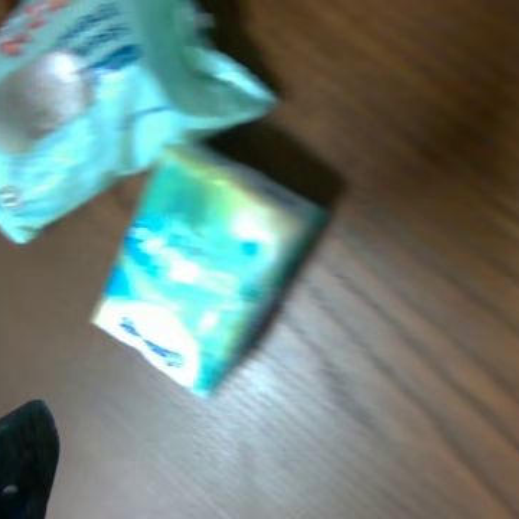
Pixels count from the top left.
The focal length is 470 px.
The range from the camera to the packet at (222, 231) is 5.6 inches.
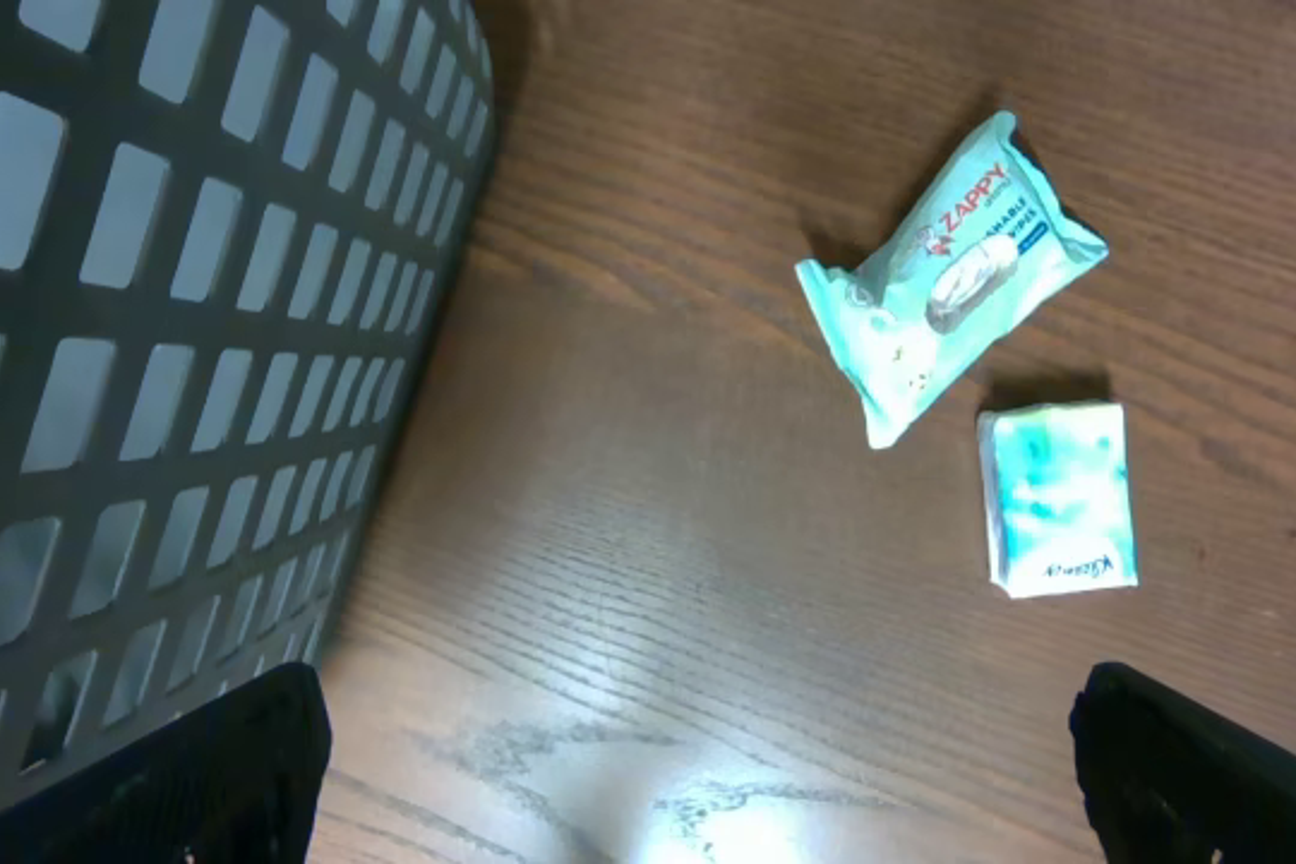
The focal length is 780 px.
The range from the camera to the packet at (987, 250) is 11.7 inches.
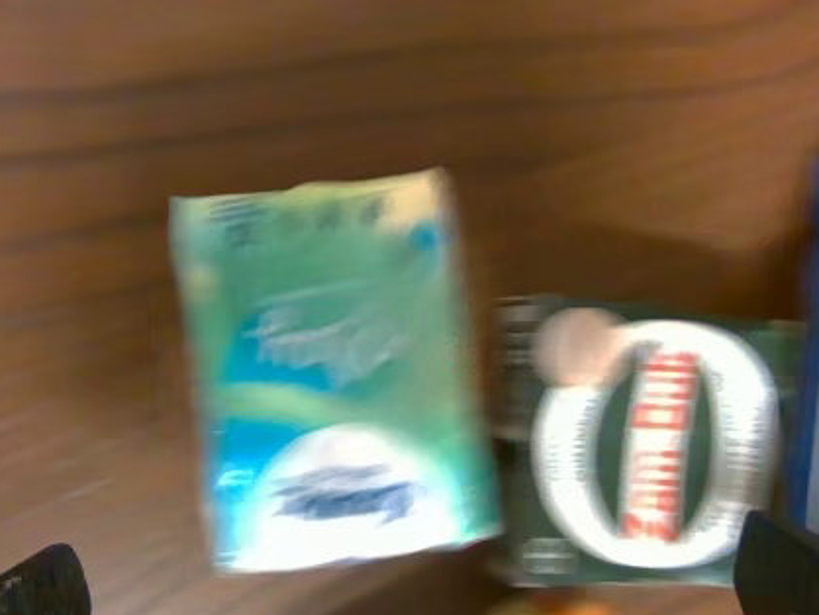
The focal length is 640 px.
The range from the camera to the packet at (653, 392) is 5.3 inches.
